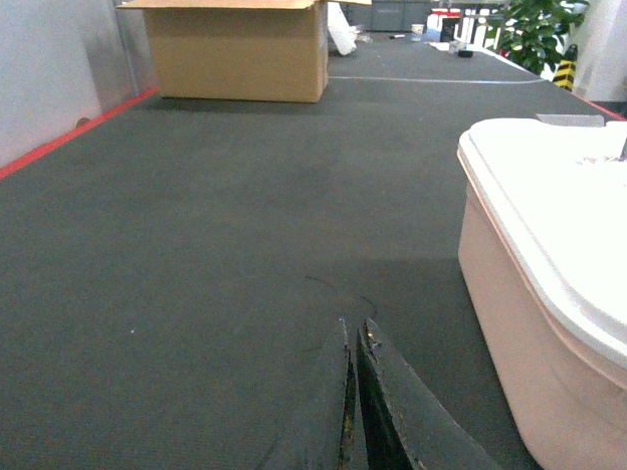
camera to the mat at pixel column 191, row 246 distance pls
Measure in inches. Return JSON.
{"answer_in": 20.4}

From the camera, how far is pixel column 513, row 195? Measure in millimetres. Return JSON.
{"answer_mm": 274}

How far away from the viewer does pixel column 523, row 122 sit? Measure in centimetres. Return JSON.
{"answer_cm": 40.0}

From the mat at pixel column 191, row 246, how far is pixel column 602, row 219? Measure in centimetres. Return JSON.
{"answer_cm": 43.2}

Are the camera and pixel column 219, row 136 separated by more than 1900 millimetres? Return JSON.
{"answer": false}

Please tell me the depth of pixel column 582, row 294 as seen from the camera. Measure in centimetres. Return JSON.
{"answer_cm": 18.8}

